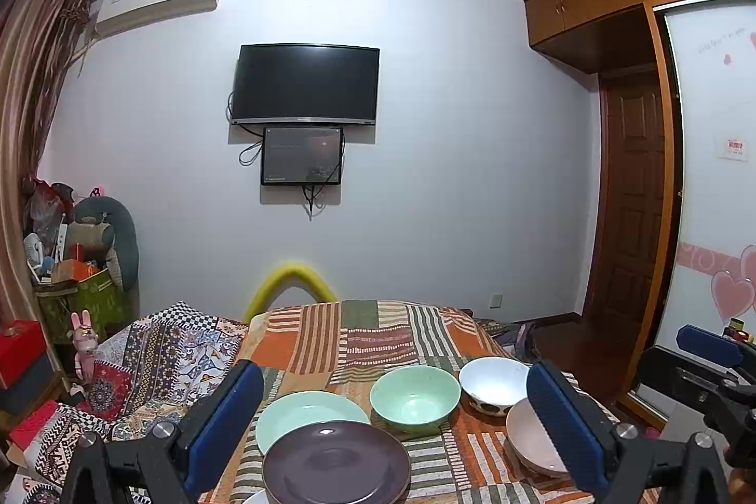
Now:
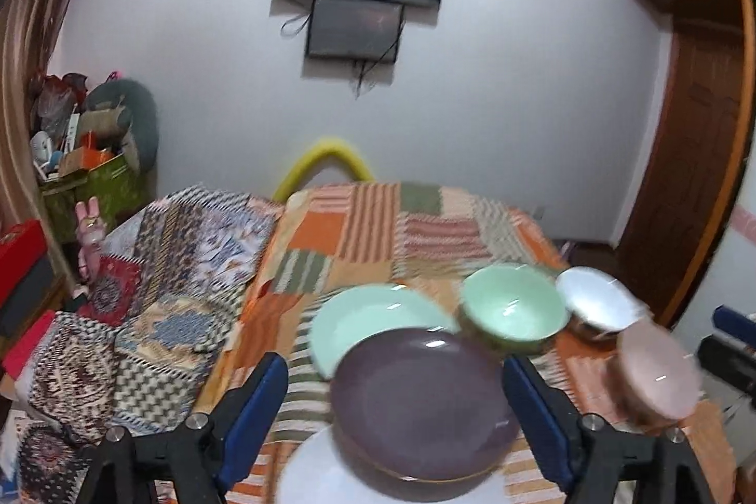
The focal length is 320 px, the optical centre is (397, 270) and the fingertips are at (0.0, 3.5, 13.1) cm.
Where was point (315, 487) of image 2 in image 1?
out of view
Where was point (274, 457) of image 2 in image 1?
out of view
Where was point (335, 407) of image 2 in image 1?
[265, 474]
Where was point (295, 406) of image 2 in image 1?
[244, 477]
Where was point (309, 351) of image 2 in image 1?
[256, 441]
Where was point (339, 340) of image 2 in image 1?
[277, 432]
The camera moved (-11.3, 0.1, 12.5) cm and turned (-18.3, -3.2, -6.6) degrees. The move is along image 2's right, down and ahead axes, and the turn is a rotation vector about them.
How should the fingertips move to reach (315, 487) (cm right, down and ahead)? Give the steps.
In image 1: out of view, so can't triangulate
Estimated depth: about 22.2 cm
Right of the camera: about -7.0 cm
Down from the camera: about 18.7 cm
From the fingertips = (right, down, depth) - fingertips = (-7.0, 18.7, 22.2) - (0.0, 3.5, 13.1) = (-7.0, 15.2, 9.1) cm
Would the fingertips close on that exact spot? no
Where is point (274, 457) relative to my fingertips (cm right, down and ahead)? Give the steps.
In image 1: out of view, so can't triangulate
Estimated depth: about 25.9 cm
Right of the camera: about -12.1 cm
Down from the camera: about 18.4 cm
From the fingertips = (right, down, depth) - fingertips = (-12.1, 18.4, 25.9) - (0.0, 3.5, 13.1) = (-12.1, 14.9, 12.8) cm
Would the fingertips close on that exact spot? no
